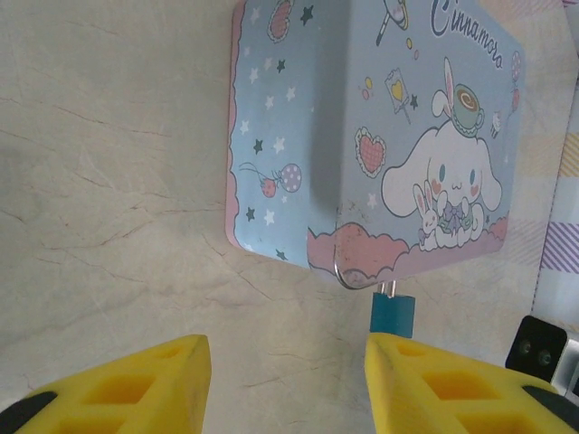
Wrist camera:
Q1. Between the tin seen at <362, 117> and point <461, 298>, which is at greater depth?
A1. point <461, 298>

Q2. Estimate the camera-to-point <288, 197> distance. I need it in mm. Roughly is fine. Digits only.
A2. 132

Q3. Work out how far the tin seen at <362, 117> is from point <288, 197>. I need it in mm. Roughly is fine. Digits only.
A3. 38

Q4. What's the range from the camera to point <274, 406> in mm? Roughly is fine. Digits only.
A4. 212

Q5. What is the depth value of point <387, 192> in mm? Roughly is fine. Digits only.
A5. 135

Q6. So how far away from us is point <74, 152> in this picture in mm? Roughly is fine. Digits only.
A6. 131

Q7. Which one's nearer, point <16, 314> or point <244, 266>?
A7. point <16, 314>

